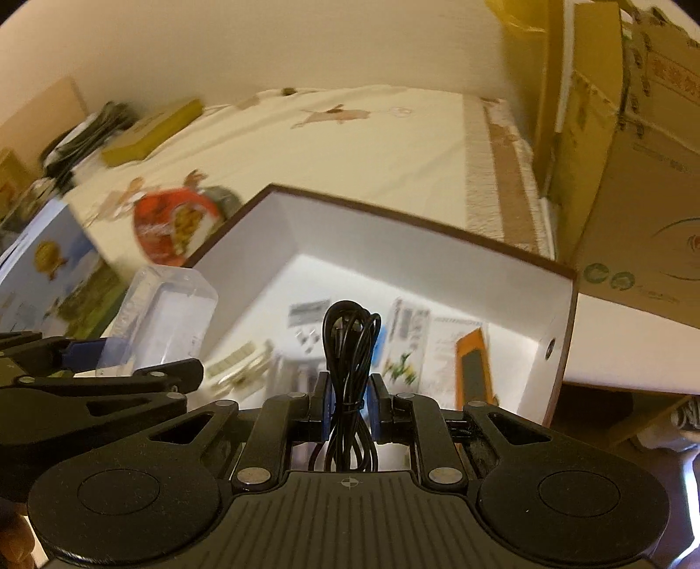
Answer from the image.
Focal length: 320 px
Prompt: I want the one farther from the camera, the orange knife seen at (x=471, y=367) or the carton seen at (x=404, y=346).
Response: carton

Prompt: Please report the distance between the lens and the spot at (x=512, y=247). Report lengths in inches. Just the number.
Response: 9.8

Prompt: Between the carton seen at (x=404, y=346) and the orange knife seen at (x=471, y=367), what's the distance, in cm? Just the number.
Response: 6.8

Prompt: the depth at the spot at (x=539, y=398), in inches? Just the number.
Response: 8.4

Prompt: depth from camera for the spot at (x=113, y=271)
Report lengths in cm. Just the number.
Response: 42.2

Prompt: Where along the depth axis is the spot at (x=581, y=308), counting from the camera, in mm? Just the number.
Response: 385

